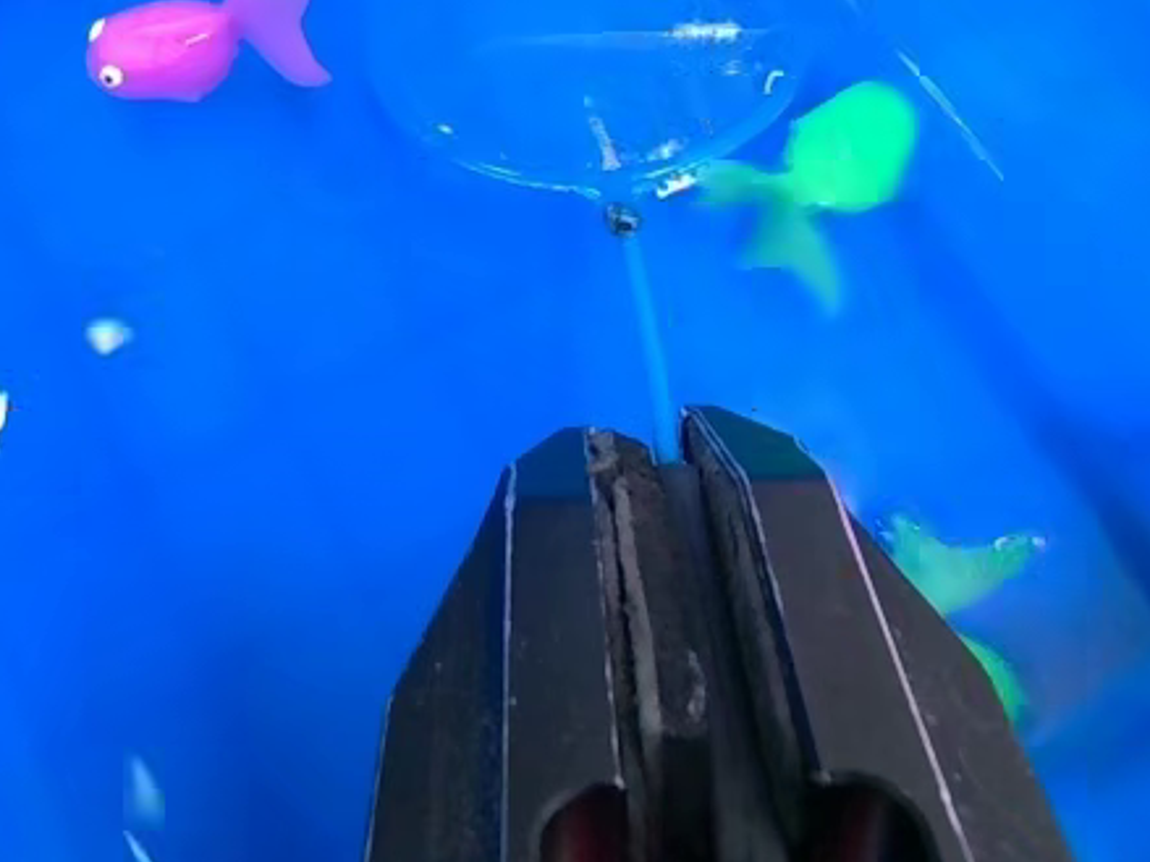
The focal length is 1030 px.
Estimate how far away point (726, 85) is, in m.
0.164
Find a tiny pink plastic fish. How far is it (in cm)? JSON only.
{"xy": [168, 48], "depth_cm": 17.1}
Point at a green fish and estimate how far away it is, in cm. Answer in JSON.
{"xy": [850, 148], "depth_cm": 16.6}
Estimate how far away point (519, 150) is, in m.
0.167
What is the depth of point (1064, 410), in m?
0.153
